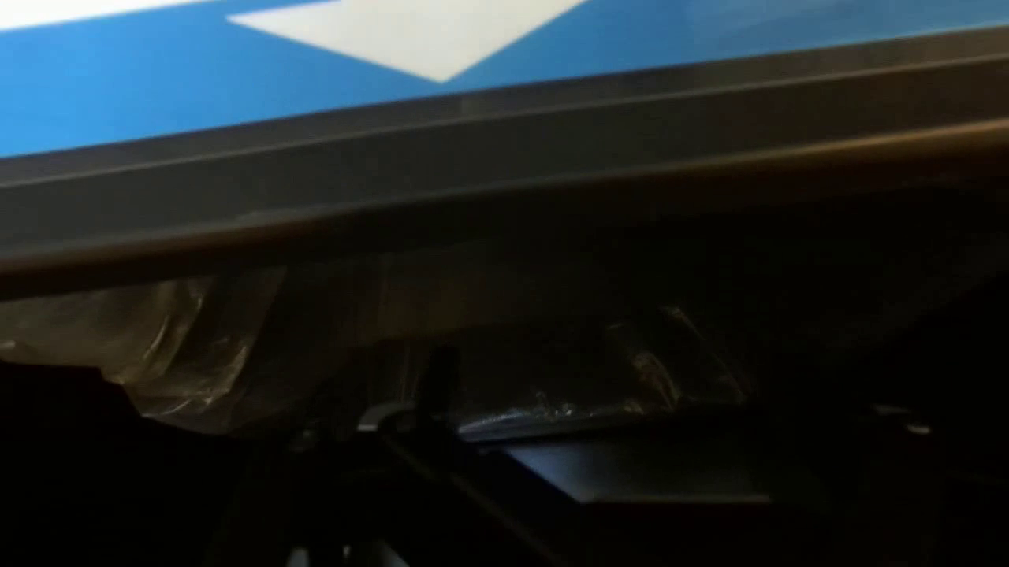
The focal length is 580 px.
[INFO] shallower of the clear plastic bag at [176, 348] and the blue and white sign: blue and white sign
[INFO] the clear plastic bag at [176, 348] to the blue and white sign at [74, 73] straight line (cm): 16.2
